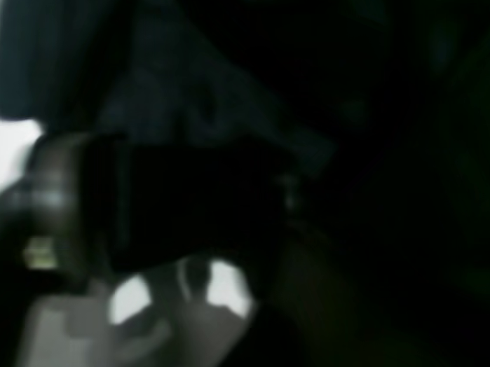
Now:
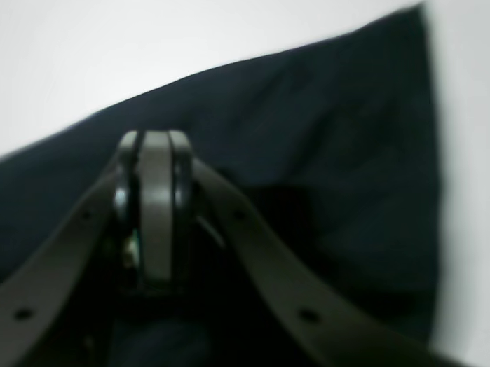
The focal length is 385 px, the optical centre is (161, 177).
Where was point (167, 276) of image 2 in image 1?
on the gripper
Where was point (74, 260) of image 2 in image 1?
on the gripper
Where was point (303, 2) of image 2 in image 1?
out of view
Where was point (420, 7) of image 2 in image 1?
out of view
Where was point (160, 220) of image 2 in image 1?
moved
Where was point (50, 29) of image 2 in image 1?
out of view
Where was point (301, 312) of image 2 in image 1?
on the gripper
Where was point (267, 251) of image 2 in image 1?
on the gripper
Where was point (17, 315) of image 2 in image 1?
on the gripper
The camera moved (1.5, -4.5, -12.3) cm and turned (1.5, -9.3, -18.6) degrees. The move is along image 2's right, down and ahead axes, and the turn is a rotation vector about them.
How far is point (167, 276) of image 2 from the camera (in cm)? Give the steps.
In image 1: it moves with the camera, so can't triangulate
Estimated depth ≈ 9.5 cm
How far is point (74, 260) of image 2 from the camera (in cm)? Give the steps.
In image 1: it moves with the camera, so can't triangulate
Estimated depth ≈ 7.2 cm
